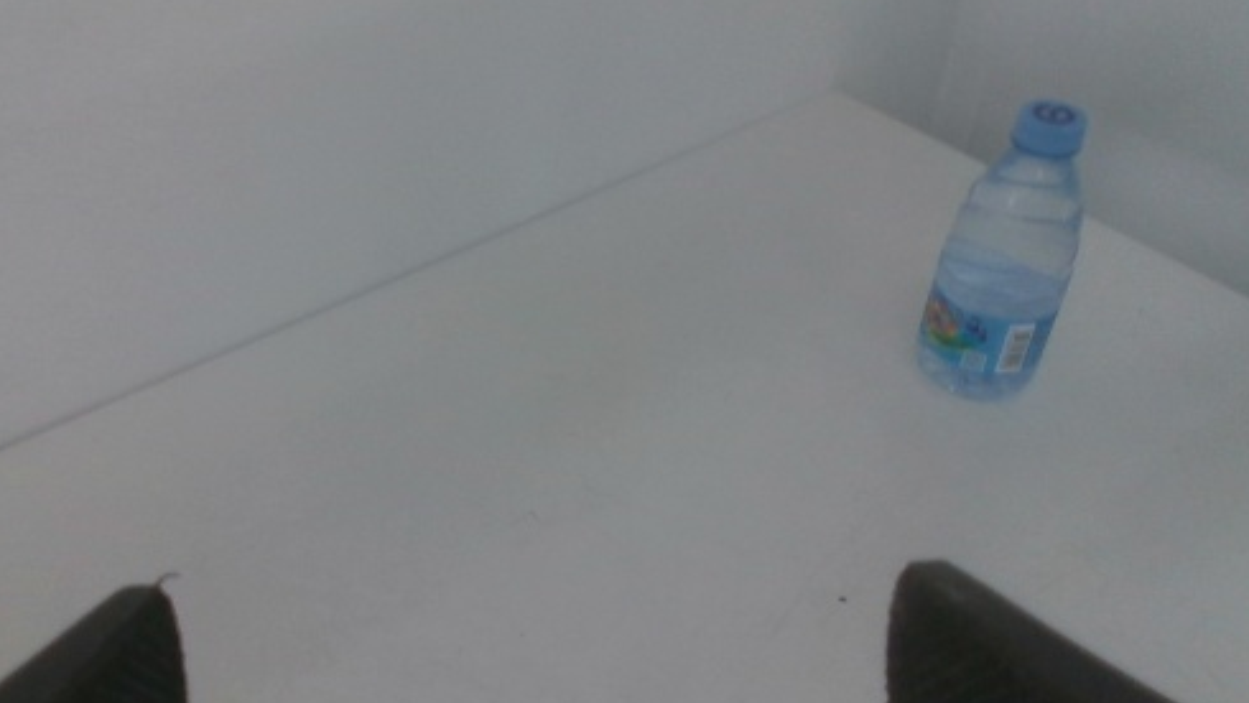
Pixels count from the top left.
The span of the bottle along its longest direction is 15.8 centimetres.
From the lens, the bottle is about 57.0 centimetres away.
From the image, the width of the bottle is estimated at 6.3 centimetres.
